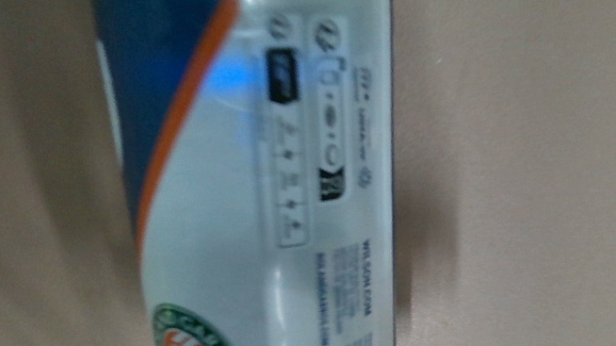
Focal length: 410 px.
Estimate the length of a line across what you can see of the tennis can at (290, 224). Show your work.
Real span: about 6.3 cm
Edge pixels: (133, 226), (392, 224)
Span in pixels = sqrt((392 - 133)^2 + (226 - 224)^2) = 259 px
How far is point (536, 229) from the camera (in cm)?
16.5
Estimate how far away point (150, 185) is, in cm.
9.0
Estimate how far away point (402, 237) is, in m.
0.167
